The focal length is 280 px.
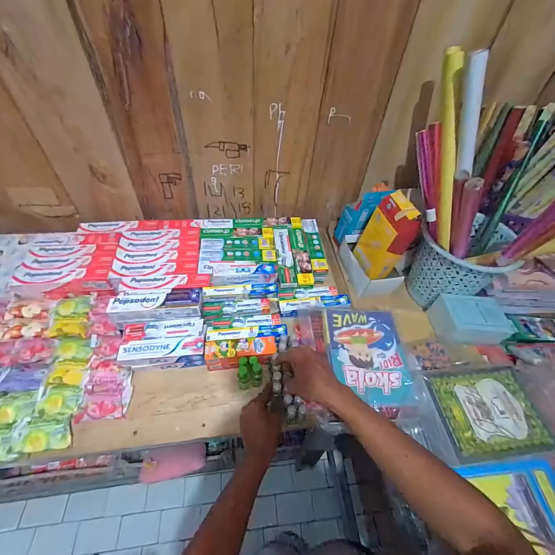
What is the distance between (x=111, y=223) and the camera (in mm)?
873

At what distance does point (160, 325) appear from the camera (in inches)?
25.57

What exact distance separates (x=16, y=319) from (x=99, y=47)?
0.650 m

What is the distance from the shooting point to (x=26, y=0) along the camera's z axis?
540 millimetres

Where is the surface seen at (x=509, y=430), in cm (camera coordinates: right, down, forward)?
(41.1, 27.1, 50.2)

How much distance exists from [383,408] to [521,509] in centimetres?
26.3

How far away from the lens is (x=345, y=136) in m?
0.811

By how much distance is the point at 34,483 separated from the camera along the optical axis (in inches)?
38.82

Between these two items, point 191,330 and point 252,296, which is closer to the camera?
point 191,330

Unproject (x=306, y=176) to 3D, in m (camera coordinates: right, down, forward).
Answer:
(0.093, -0.318, 0.896)

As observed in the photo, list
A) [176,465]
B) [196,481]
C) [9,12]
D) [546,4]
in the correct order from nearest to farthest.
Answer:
[9,12], [546,4], [176,465], [196,481]

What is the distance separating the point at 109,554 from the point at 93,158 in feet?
4.449

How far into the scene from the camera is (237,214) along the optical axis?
0.949 meters

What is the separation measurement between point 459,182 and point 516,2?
50.5 cm

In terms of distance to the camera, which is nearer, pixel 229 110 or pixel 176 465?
pixel 229 110

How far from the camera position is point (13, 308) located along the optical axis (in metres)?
0.700

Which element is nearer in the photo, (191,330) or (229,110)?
(191,330)

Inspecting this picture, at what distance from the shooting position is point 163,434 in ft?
1.915

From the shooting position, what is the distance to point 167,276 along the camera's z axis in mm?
750

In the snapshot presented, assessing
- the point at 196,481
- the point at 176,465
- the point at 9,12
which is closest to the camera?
the point at 9,12

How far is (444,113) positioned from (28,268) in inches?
42.04

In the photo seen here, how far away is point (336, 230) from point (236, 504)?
0.786 m

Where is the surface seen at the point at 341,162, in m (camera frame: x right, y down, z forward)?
(0.198, -0.353, 0.871)
